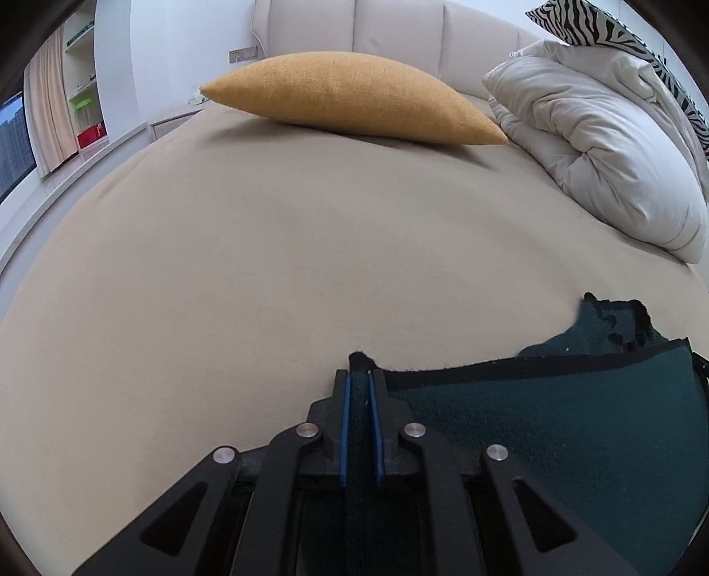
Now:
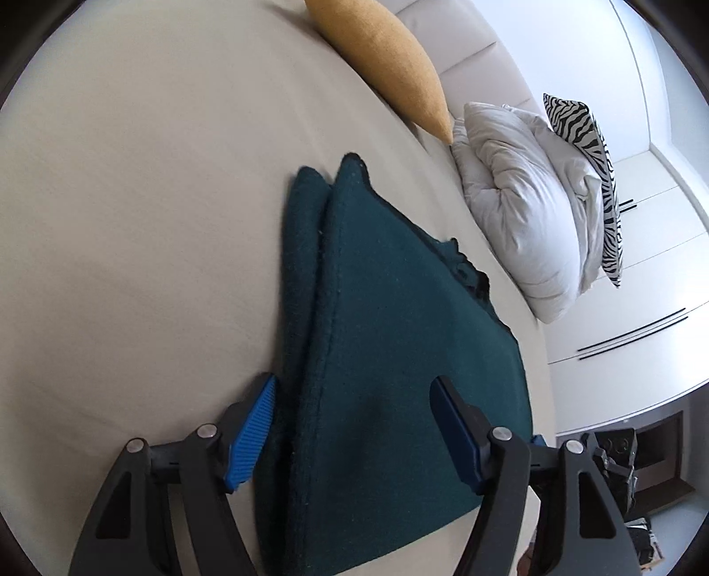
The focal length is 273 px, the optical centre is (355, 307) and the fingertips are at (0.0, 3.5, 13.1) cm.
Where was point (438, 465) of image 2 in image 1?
out of view
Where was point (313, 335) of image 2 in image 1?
out of view
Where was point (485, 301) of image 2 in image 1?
[650, 336]
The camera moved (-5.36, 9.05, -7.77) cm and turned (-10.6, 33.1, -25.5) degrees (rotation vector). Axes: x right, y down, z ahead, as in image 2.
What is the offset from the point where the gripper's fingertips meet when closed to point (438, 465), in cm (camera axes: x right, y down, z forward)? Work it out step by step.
Match in image 1: out of view, so can't triangulate
Estimated depth ≈ 14.8 cm
Right of the camera ≈ 5.3 cm
Down from the camera ≈ 10.1 cm
Offset = (right, down, depth) - fingertips = (5.3, 10.1, 14.8) - (0.0, 3.5, 13.1) = (5.3, 6.6, 1.7) cm
Would the fingertips close on that exact spot? no
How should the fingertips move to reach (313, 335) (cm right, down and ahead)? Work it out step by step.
Match in image 1: out of view, so can't triangulate
Estimated depth ≈ 11.1 cm
Right of the camera = (x - centre x) * depth / focal length = (313 - 355) * 11.1 / 273 = -1.7 cm
Down from the camera = (y - centre y) * depth / focal length = (335 - 307) * 11.1 / 273 = 1.1 cm
Offset = (right, down, depth) - fingertips = (-1.7, 1.1, 11.1) - (0.0, 3.5, 13.1) = (-1.7, -2.4, -2.0) cm
Would the fingertips close on that exact spot? no
